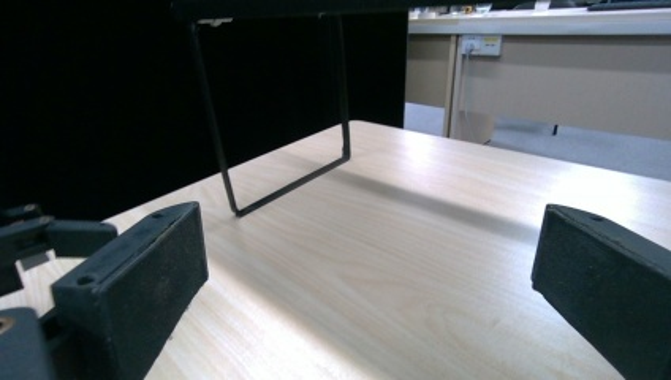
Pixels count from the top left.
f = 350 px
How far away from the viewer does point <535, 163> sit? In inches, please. Approx. 18.4 in
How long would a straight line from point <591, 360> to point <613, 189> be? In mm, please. Approx. 263 mm
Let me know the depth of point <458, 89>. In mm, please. Approx. 1671 mm
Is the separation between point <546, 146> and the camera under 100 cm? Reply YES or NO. NO
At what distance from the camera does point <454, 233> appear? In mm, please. Approx. 340 mm
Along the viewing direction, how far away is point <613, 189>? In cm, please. Approx. 39.3 cm
